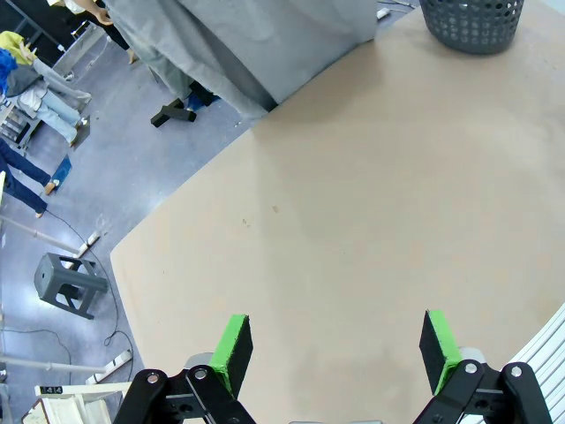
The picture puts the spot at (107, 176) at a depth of 2.3 metres.
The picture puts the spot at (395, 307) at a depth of 0.4 metres.
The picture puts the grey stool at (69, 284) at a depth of 1.8 metres.
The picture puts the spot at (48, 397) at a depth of 1.0 metres.
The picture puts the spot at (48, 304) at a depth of 2.1 metres.
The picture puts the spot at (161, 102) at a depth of 2.4 metres.
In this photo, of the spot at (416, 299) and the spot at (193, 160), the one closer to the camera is the spot at (416, 299).
